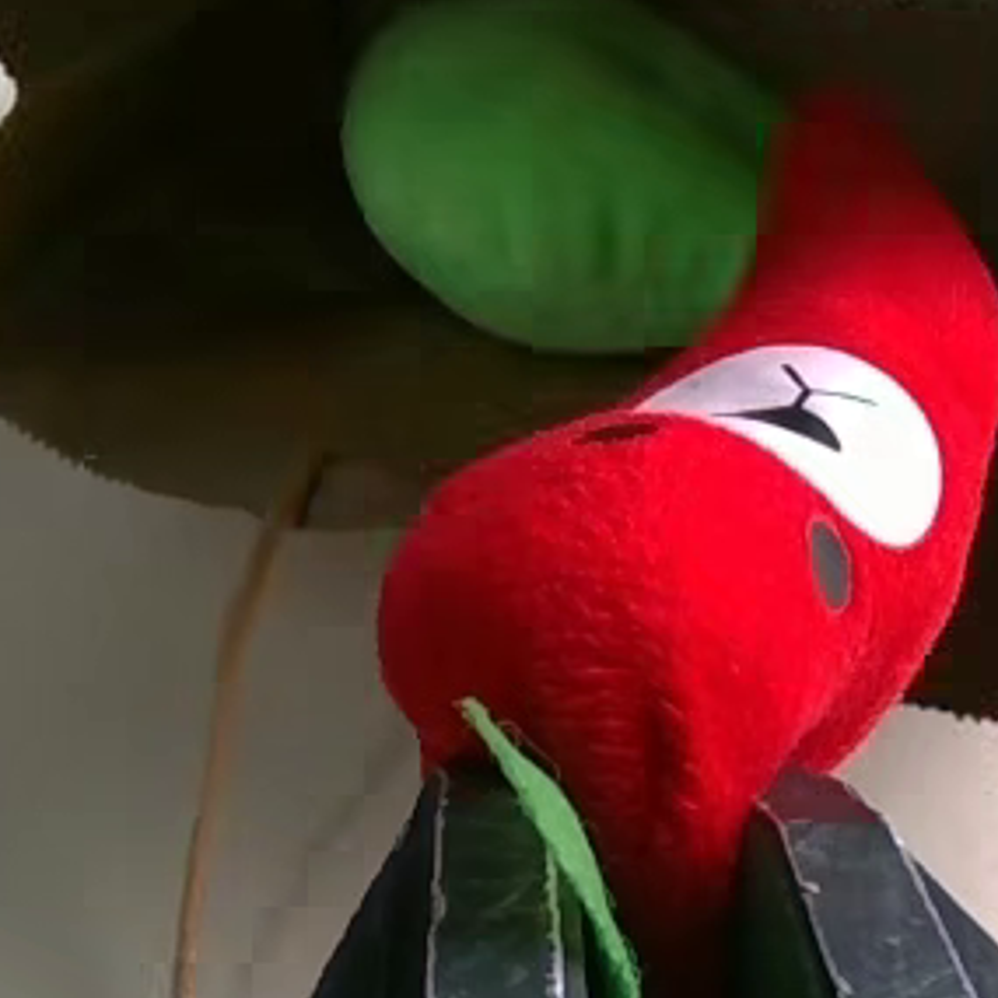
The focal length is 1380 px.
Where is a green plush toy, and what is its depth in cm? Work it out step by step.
Location: (551, 152)
Opposite edges: (462, 316), (646, 10)
Apparent span = √((646 - 462)² + (316 - 10)²) = 357 px
Physical span ≈ 5.1 cm
Distance from the camera = focal length · physical span / apparent span = 1380 · 5.1 / 357 = 19.7 cm
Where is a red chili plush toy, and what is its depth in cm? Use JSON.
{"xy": [691, 583], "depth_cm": 8.5}
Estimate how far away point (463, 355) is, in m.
0.226
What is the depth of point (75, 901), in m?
0.215
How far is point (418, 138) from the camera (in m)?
0.201
